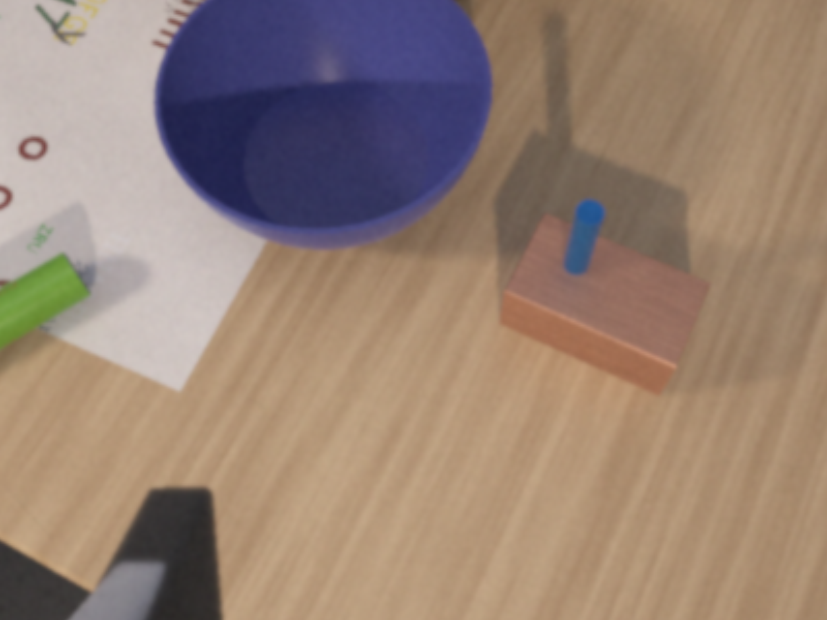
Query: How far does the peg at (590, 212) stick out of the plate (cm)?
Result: 3.6cm.
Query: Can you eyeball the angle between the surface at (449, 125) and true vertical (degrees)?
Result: 30 deg.
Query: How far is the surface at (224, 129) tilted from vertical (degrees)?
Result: 32 deg.
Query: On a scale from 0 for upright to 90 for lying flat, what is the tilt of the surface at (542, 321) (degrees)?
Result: 1 deg.
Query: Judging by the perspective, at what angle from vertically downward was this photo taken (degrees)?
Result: 23 deg.
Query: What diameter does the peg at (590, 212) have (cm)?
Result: 0.9cm.
